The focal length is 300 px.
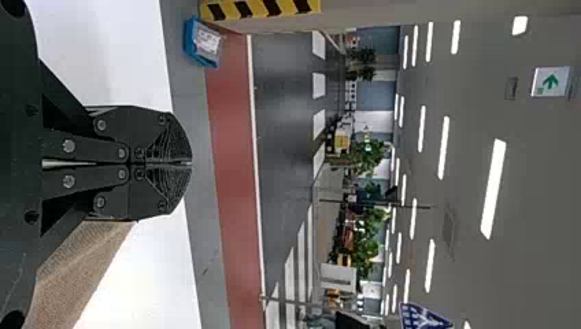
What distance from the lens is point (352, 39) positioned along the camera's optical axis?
13.23 m

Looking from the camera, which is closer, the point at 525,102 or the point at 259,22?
the point at 259,22

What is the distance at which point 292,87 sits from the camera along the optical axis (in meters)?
4.63

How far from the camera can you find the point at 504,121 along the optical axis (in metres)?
3.42

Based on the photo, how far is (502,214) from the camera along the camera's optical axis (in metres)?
3.40

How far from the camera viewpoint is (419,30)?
8.80 m

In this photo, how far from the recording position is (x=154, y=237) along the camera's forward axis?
1.358 ft

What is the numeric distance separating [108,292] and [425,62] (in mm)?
9092

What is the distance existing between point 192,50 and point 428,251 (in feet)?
22.46

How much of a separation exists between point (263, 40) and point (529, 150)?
2.94 m

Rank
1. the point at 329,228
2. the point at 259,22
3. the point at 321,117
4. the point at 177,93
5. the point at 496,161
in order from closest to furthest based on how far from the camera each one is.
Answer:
the point at 177,93, the point at 259,22, the point at 496,161, the point at 321,117, the point at 329,228

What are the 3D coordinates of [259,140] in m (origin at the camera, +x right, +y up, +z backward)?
(-0.337, 0.247, -3.239)

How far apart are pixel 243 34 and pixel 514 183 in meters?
3.19

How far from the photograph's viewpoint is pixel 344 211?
13.66m

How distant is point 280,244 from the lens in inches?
168.29

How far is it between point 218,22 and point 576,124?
285.2cm

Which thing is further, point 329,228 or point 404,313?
point 329,228

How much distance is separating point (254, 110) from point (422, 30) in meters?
7.57

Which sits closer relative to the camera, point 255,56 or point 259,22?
point 259,22

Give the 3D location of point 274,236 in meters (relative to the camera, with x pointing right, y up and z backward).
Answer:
(-0.211, -0.973, -3.944)

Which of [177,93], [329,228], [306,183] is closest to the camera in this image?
[177,93]

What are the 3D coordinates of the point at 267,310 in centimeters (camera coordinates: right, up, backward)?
(-28.9, -186.9, -374.9)

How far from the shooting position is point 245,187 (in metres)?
2.90
